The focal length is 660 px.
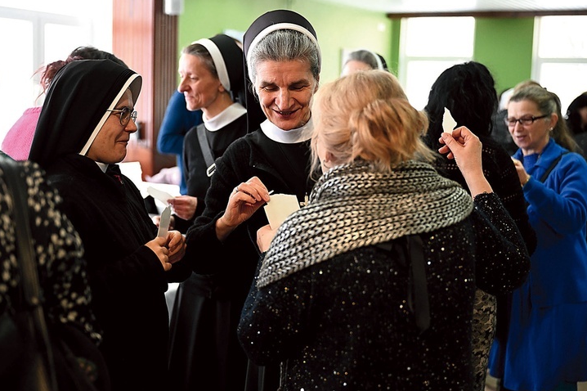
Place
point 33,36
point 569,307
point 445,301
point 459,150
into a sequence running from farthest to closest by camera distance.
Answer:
point 33,36
point 569,307
point 459,150
point 445,301

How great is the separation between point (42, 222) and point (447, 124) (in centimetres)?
135

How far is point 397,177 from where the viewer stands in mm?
1503

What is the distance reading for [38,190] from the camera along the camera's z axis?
124 centimetres

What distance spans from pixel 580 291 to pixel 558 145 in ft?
2.50

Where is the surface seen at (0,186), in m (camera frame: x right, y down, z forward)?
(-0.52, -0.02, 1.17)

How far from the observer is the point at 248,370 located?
2.15 m

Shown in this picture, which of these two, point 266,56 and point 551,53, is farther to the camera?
point 551,53

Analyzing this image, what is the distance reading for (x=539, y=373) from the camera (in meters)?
3.20

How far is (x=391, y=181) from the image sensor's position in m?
1.50

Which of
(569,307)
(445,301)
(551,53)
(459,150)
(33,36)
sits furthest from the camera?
(551,53)

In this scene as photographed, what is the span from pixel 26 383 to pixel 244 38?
1518mm

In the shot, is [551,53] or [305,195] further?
[551,53]

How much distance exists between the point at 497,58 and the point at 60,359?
13635mm

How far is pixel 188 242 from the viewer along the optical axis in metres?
2.19

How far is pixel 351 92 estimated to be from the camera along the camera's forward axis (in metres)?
1.51

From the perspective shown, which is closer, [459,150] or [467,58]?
[459,150]

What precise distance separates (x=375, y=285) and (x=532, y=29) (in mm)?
13229

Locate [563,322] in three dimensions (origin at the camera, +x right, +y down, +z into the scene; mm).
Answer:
(1306, 615, 3213)

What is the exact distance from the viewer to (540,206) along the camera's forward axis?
3.01 meters

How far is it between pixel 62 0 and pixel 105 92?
611 cm

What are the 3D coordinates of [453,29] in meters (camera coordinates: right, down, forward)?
(3.44, -3.56, 14.27)

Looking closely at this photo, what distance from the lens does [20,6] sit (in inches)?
271
